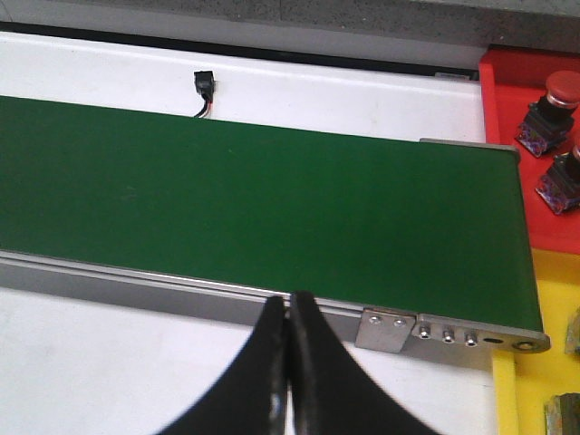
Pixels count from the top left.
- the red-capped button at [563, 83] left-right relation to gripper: right
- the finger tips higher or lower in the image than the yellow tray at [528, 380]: higher
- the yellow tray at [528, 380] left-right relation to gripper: right
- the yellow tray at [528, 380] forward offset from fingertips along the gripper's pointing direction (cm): 16.1
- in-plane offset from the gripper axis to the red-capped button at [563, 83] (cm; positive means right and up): (23.3, 3.4)
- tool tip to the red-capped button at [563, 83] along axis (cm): 30.4
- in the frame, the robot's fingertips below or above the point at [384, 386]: above
